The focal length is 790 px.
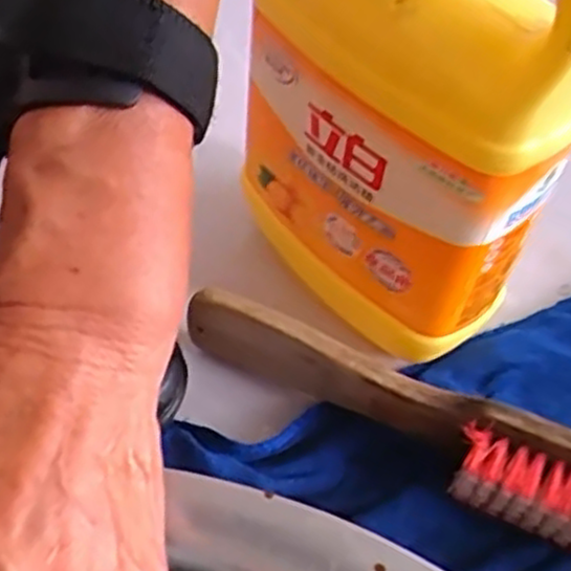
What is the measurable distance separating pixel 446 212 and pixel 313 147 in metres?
0.068

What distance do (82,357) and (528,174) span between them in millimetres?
172

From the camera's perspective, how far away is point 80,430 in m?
0.182

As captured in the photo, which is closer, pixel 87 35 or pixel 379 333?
pixel 87 35

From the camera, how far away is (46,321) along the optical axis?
18.7 centimetres

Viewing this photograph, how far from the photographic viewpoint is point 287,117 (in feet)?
1.117

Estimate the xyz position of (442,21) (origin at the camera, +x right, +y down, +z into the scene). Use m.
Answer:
(0.054, -0.091, 0.268)

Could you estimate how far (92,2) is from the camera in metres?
0.185

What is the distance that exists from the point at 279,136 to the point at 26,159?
180 mm

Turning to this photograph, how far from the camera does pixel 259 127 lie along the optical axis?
371mm

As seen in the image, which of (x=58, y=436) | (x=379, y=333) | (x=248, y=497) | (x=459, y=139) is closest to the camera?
(x=58, y=436)

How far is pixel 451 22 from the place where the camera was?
0.877 feet

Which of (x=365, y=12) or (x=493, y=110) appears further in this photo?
(x=365, y=12)

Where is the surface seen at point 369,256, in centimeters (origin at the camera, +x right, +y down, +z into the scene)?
(3.7, -1.3, 35.1)

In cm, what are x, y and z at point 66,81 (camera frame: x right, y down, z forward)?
(-5.4, -5.1, 18.9)

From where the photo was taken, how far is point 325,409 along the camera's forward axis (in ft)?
1.218

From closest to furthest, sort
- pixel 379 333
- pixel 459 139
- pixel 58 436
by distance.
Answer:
pixel 58 436 < pixel 459 139 < pixel 379 333

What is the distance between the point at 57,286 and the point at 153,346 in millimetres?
29

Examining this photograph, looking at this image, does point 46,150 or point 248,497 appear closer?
point 46,150

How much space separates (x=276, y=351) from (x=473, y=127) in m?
0.148

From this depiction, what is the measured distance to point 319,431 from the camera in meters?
0.374

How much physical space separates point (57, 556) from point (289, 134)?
0.225 meters

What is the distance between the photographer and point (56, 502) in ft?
0.564
